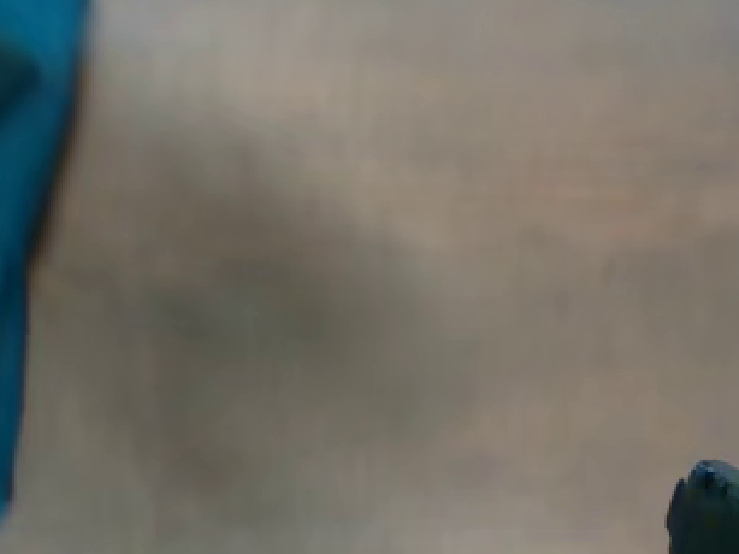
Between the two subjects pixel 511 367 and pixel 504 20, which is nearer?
pixel 511 367

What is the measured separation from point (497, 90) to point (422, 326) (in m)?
0.17

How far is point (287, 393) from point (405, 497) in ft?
0.24

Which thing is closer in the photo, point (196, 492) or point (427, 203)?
point (196, 492)

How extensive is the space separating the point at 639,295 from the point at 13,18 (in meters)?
0.36

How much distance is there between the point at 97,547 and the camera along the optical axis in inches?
13.50

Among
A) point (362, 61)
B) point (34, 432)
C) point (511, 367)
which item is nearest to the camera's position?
point (34, 432)

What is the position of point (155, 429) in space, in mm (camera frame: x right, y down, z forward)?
(-102, 72, 369)

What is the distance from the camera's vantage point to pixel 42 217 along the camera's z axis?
405mm

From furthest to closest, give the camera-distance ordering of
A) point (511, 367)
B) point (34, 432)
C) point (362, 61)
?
point (362, 61) > point (511, 367) > point (34, 432)

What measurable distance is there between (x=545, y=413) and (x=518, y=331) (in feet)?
0.14

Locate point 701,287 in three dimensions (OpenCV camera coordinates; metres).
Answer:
(0.183, 0.005, 0.449)

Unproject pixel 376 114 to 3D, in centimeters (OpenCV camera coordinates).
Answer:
(0.4, -9.8, 46.7)

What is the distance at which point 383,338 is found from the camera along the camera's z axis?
407mm

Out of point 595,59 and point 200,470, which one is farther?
point 595,59

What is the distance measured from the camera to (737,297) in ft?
1.48

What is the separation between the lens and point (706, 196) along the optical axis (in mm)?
477

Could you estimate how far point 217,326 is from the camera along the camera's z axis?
1.296 ft

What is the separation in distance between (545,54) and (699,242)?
0.497 feet

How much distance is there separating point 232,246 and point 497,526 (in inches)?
7.51

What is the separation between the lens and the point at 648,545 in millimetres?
383

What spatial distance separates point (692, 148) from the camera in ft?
1.61

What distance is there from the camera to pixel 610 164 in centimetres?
47.7
